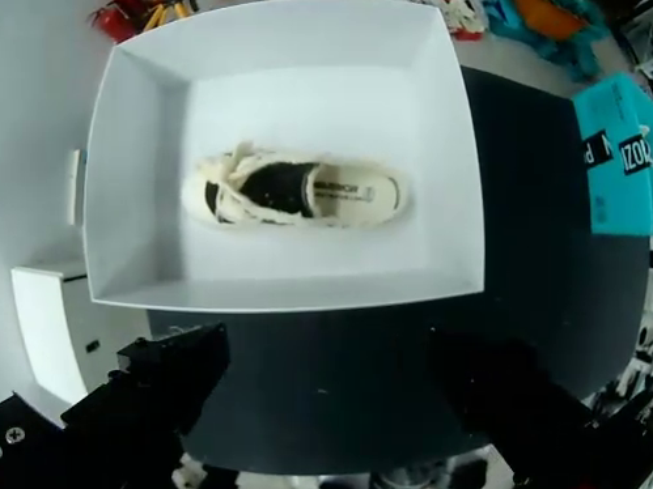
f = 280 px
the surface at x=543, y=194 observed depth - 34.7 cm
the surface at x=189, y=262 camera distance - 34.5 cm
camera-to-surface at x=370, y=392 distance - 35.7 cm
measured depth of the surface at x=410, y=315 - 35.2 cm
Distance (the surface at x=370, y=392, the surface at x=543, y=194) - 41.6 cm
